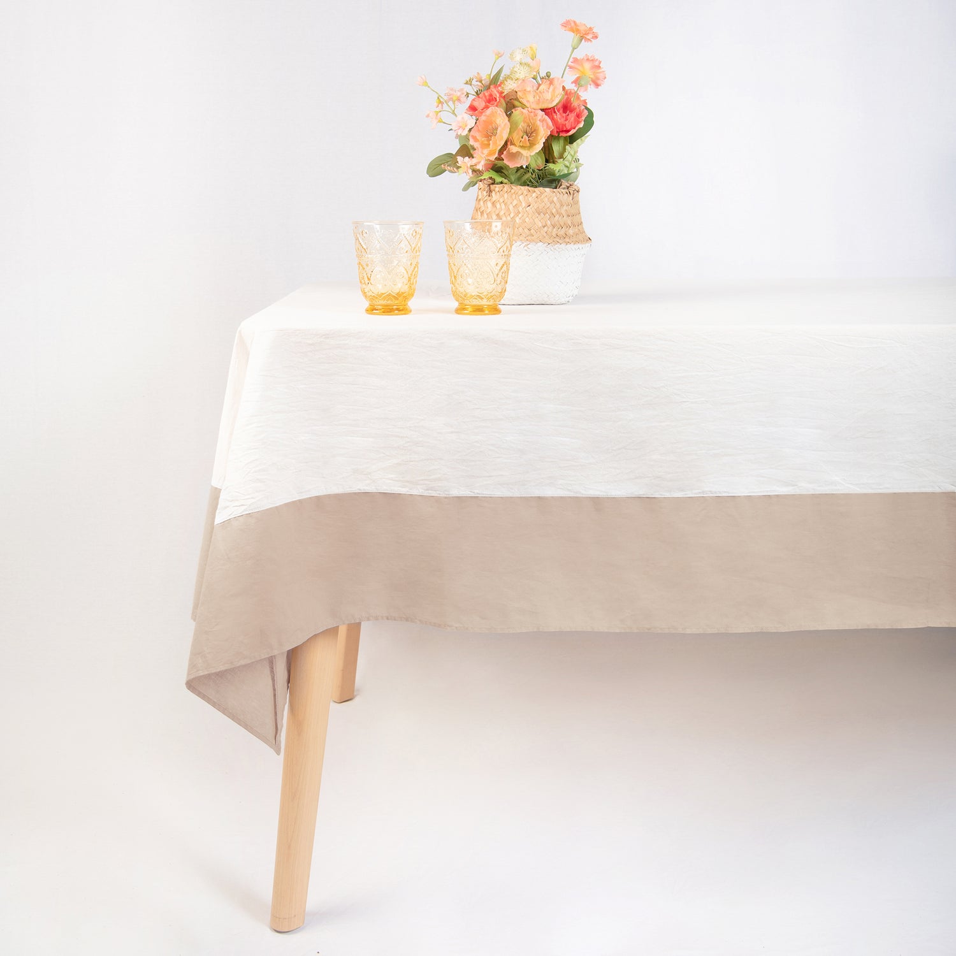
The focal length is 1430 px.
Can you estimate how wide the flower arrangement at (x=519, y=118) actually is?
0.9ft
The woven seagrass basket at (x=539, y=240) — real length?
0.6ft
